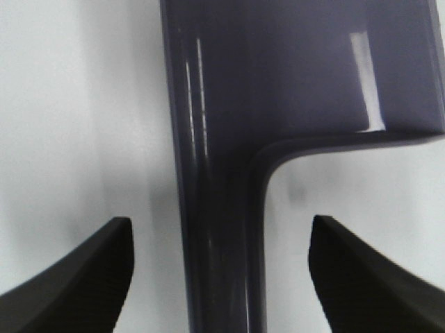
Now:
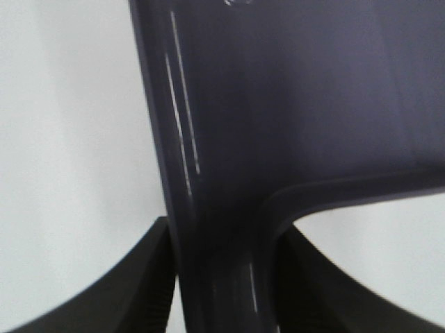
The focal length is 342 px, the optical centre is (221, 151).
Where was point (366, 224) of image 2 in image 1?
[430, 195]
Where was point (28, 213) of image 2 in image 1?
out of view
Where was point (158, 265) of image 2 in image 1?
on the gripper
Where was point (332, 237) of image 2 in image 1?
[380, 215]
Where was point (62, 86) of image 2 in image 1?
out of view
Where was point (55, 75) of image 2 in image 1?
out of view
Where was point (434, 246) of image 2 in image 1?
out of view
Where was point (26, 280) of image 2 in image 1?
out of view
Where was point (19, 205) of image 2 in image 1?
out of view
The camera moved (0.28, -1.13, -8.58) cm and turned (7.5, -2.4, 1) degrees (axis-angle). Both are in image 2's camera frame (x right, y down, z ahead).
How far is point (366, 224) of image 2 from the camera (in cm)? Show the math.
In image 1: (430, 195)
Lens distortion: small
Without the rotation = (430, 195) rotated by (-7.5, 2.4, -1) degrees = (457, 239)
Shift in x = 457 - 366 = 91 px
Pixels from centre = 457 - 221 = 236 px
Depth = (focal length * move right - pixels from centre * move ahead) / shift = (342 * 0.28 - 236 * (-8.58)) / 91 = (95.76 - (-2024.88)) / 91 = 2120.64 / 91 = 23.3 cm
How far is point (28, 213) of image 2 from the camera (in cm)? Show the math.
In image 1: out of view, so can't triangulate
Depth by eye ~ 22.0 cm
